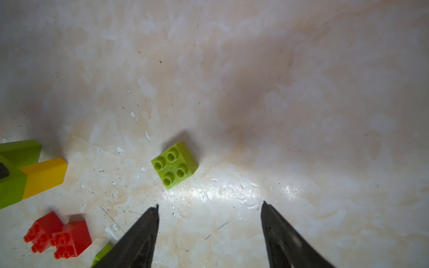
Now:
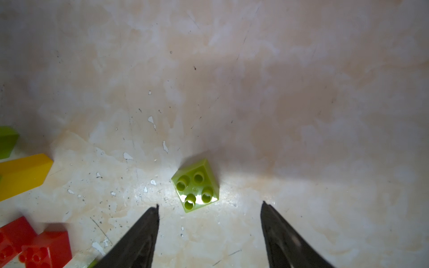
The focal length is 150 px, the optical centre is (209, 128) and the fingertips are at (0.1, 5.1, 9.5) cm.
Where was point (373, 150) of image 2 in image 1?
[342, 104]
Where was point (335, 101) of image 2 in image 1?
[292, 62]
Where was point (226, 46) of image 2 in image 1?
[183, 35]
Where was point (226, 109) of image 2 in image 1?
[192, 93]
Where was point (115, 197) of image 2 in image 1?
[116, 186]
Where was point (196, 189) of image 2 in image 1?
[173, 167]
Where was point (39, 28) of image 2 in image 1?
[42, 57]
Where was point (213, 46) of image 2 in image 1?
[172, 38]
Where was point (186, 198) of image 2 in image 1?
[164, 176]
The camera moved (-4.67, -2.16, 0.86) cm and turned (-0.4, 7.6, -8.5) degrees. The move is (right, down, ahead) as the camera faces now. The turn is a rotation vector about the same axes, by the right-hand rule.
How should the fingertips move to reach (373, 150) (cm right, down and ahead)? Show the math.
Same point in image 1: (342, 104)
Lens distortion: small
With the camera's turn undone = (342, 104) rotated by (0.4, -7.6, 8.5) degrees = (312, 122)
Shift in x = 312 - 373 = -61 px
Pixels from centre = 312 - 209 = 103 px
Depth = (focal length × move right - pixels from centre × move ahead) / shift = (150 × (-4.67) - 103 × 0.86) / (-61) = (-700.5 - 88.58) / (-61) = -789.08 / (-61) = 12.9 cm
Right of the camera = (x - centre x) × depth / focal length = (373 - 209) × 12.9 / 150 = 14.1 cm
Down from the camera = (y - centre y) × depth / focal length = (150 - 128) × 12.9 / 150 = 1.9 cm
Offset = (right, down, depth) - fingertips = (14.1, 1.9, 12.9) - (0.1, 5.1, 9.5) = (14.0, -3.2, 3.4) cm
Between the fingers? no
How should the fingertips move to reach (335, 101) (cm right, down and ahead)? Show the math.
Same point in image 1: (292, 62)
Lens distortion: small
With the camera's turn undone = (292, 62) rotated by (0.4, -7.6, 8.5) degrees = (276, 76)
Shift in x = 276 - 335 = -59 px
Pixels from centre = 276 - 209 = 67 px
Depth = (focal length × move right - pixels from centre × move ahead) / shift = (150 × (-4.67) - 67 × 0.86) / (-59) = (-700.5 - 57.62) / (-59) = -758.12 / (-59) = 12.8 cm
Right of the camera = (x - centre x) × depth / focal length = (335 - 209) × 12.8 / 150 = 10.8 cm
Down from the camera = (y - centre y) × depth / focal length = (101 - 128) × 12.8 / 150 = -2.3 cm
Offset = (right, down, depth) - fingertips = (10.8, -2.3, 12.8) - (0.1, 5.1, 9.5) = (10.7, -7.4, 3.3) cm
Between the fingers? no
